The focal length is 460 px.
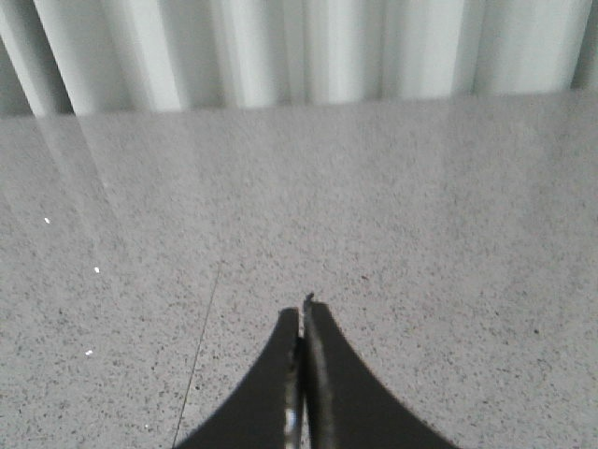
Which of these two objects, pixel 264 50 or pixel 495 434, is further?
pixel 264 50

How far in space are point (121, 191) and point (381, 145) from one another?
1.005ft

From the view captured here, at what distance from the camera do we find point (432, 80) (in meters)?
0.649

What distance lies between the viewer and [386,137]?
0.573 meters

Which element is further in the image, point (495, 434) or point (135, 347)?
point (135, 347)

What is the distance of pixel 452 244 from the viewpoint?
15.90 inches

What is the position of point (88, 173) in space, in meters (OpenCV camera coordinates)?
(-0.245, -0.047, 0.547)

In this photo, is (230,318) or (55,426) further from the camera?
(230,318)

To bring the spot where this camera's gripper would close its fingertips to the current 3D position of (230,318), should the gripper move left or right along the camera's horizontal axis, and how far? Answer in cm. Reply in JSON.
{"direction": "left", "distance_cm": 5.3}

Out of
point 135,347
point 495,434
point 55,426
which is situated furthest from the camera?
point 135,347

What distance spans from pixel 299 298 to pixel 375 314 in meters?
0.060

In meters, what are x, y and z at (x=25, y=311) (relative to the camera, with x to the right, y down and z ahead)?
(-0.215, 0.077, 0.370)

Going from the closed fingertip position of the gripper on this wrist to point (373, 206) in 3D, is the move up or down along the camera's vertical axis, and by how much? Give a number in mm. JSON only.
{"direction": "up", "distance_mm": 39}

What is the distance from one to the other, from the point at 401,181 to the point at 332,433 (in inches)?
17.45

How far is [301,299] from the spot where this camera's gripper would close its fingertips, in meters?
0.247

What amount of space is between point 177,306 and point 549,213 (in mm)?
344

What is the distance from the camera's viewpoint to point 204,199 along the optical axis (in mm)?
486

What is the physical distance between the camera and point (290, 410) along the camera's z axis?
0.073m

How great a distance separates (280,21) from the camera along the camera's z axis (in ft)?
2.035

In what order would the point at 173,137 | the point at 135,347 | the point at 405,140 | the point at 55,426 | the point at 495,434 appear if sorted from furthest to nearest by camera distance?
1. the point at 173,137
2. the point at 405,140
3. the point at 135,347
4. the point at 55,426
5. the point at 495,434

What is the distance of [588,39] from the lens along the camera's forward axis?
0.628 meters

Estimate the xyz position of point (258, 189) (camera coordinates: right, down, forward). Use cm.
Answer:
(-4.1, -2.6, 49.5)

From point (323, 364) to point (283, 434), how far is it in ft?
0.072

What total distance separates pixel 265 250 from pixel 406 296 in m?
0.130

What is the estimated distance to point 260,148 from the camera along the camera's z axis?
573 millimetres

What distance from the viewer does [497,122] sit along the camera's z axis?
1.936ft

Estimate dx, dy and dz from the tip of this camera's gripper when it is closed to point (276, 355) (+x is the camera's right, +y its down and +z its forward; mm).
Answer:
(-7, -5, -28)
